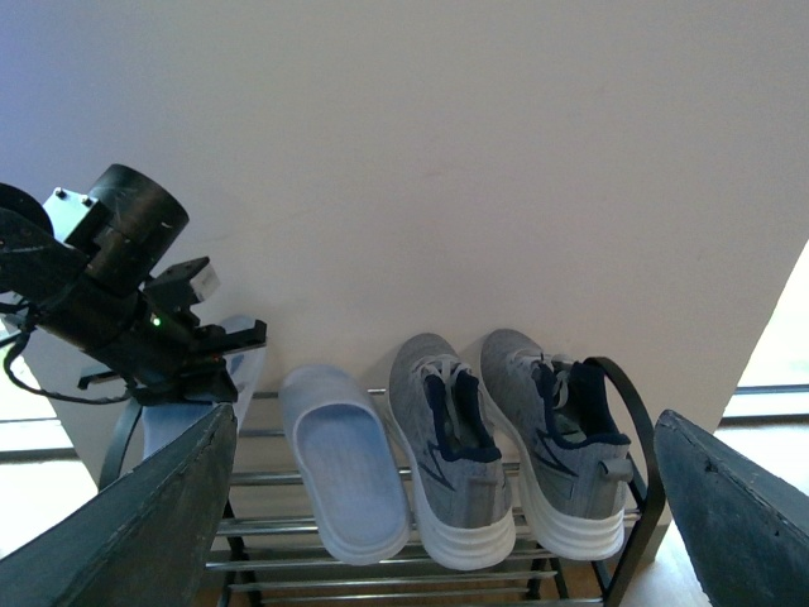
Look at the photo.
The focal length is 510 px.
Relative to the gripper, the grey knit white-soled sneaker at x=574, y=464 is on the right.
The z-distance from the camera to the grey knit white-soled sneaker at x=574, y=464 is 38.9 cm.
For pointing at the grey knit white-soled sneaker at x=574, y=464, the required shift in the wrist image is down.
